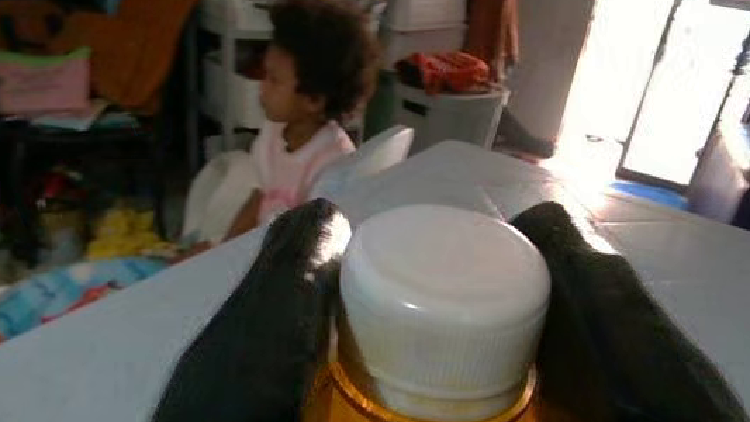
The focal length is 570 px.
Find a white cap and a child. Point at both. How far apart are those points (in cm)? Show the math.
White cap: at (445, 287), depth ≈ 7.0 cm
Child: at (320, 59), depth ≈ 95.2 cm
Offset across the image ≈ 26.9 cm
Depth offset = 95.2 − 7.0 = 88.2 cm
Straight-line distance = √(offset across the image² + depth offset²) = √(26.9² + 88.2²) = 92.2 cm
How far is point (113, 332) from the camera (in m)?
0.345
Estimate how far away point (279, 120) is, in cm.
102.8
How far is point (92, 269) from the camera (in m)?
1.054
